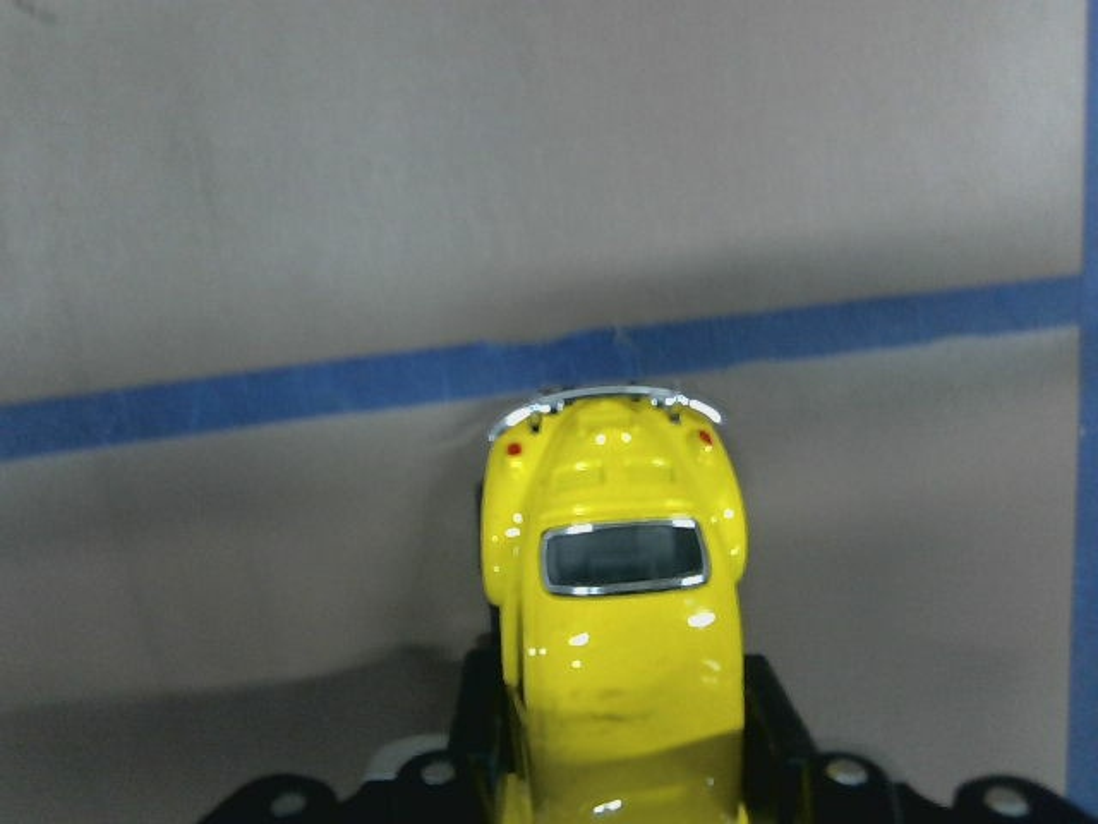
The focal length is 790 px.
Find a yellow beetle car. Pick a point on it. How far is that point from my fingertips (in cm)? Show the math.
Where the fingertips would meet: pixel (615, 699), depth ≈ 16.0 cm
Yellow beetle car: pixel (615, 527), depth ≈ 13.3 cm
Ahead = object depth − fingertip depth = 13.3 − 16.0 = -2.7 cm
Right of the fingertips ≈ -0.2 cm
Down from the fingertips ≈ -3.9 cm
Distance = √(ahead² + right² + down²) = √((-2.7)² + (-0.2)² + (-3.9)²) = 4.7 cm
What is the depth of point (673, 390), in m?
0.151
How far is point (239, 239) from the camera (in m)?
0.140
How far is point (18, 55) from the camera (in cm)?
13.1
